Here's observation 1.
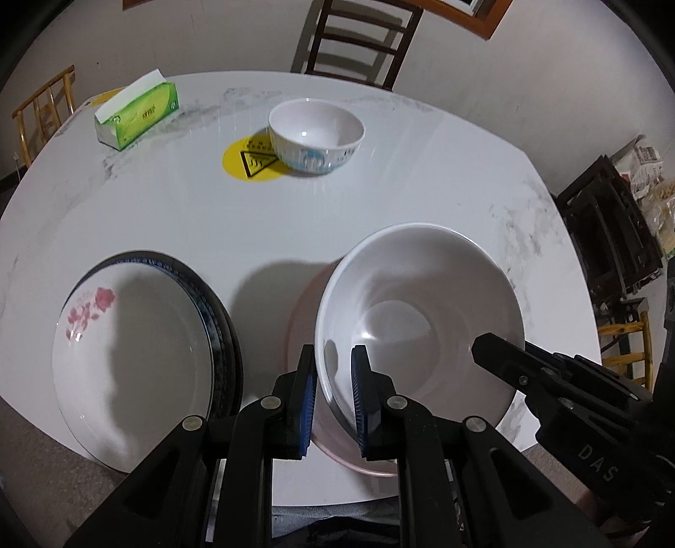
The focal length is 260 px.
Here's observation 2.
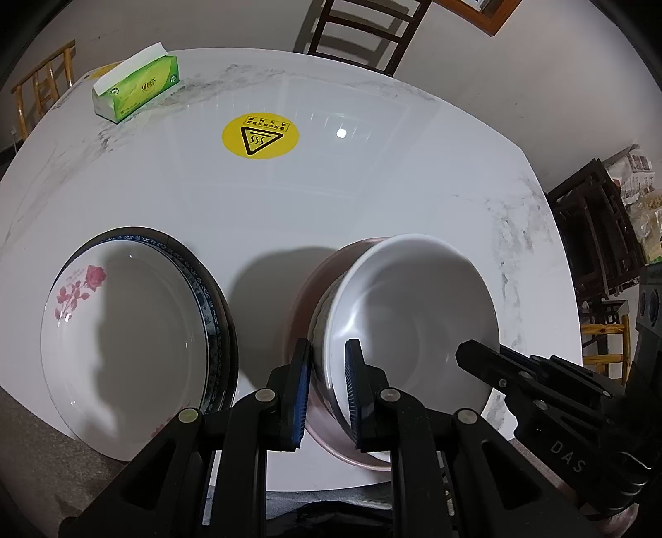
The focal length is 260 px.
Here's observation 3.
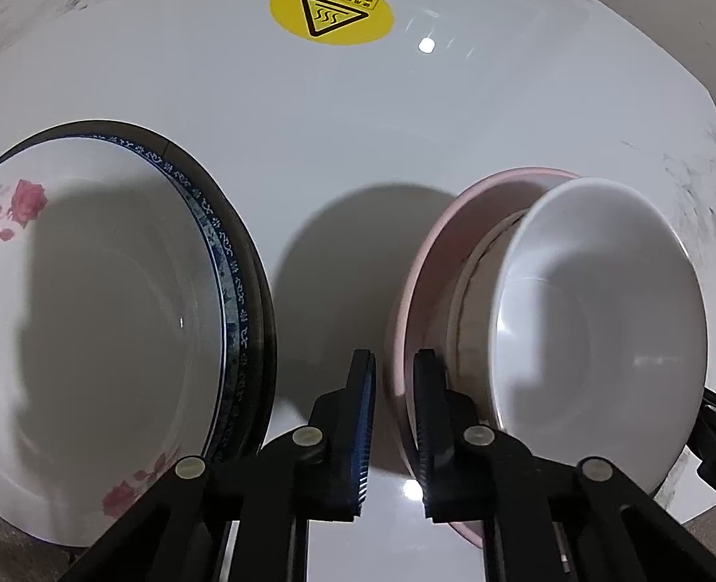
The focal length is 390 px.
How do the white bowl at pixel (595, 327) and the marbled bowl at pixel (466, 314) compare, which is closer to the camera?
When the white bowl at pixel (595, 327) and the marbled bowl at pixel (466, 314) are compared by distance to the camera, the closer is the marbled bowl.

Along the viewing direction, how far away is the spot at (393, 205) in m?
Seen from the camera, the spot at (393, 205) lies at a depth of 0.206 meters.

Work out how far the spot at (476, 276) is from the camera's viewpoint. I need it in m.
The camera sees the spot at (476, 276) at a depth of 0.110 meters.

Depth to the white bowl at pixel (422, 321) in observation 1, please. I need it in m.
The camera sees the white bowl at pixel (422, 321) in observation 1 at a depth of 0.163 meters.

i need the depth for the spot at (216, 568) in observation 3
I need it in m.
The estimated depth of the spot at (216, 568) in observation 3 from the camera is 0.056 meters.

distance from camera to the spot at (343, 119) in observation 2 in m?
From where the picture was taken, the spot at (343, 119) in observation 2 is about 0.321 meters away.

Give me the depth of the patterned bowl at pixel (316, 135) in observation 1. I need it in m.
From where the picture was taken, the patterned bowl at pixel (316, 135) in observation 1 is about 0.314 meters away.

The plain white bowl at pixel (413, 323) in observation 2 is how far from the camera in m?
The z-distance from the camera to the plain white bowl at pixel (413, 323) in observation 2 is 0.170 meters.

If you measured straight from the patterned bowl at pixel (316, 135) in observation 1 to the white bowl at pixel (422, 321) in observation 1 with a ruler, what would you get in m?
The patterned bowl at pixel (316, 135) in observation 1 and the white bowl at pixel (422, 321) in observation 1 are 0.288 meters apart.

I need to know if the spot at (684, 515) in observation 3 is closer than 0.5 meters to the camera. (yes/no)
Yes.

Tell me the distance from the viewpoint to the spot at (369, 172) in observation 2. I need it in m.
The spot at (369, 172) in observation 2 sits 0.295 meters from the camera.

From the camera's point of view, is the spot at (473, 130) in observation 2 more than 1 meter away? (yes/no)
No.

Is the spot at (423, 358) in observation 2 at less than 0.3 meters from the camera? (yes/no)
Yes.

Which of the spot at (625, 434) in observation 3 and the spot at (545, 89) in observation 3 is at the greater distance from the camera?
Out of the spot at (625, 434) in observation 3 and the spot at (545, 89) in observation 3, the one further from the camera is the spot at (545, 89) in observation 3.

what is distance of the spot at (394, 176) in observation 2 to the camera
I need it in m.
Seen from the camera, the spot at (394, 176) in observation 2 lies at a depth of 0.305 meters.

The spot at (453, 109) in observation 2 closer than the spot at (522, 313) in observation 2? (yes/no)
No.

